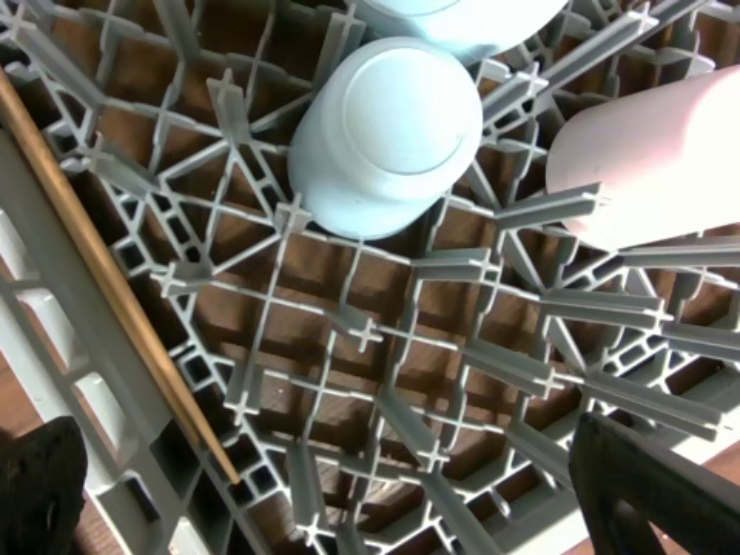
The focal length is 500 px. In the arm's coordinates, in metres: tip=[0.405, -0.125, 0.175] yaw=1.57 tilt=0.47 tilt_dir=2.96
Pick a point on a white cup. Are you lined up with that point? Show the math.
White cup: at (387, 137)
Going straight down, the gripper lands at: (287, 350)
Offset right in the picture ≈ 0.030 m
Offset up in the picture ≈ 0.084 m
Picture right, in the arm's axes = (cos(yaw), sin(yaw)) = (cos(1.57), sin(1.57)) = (0.001, 1.000)
Picture up, in the arm's axes = (-sin(yaw), cos(yaw)) = (-1.000, 0.001)
Move = offset right × picture right + offset up × picture up = 0.030 × (0.001, 1.000) + 0.084 × (-1.000, 0.001) = (-0.084, 0.030) m
Goal = tip + move = (0.405, -0.125) + (-0.084, 0.030) = (0.321, -0.095) m
Distance to move = √((-0.084)² + 0.030²) = 0.089 m
Lined up (within 0.02 m)? 0.089 ≥ 0.02, so no
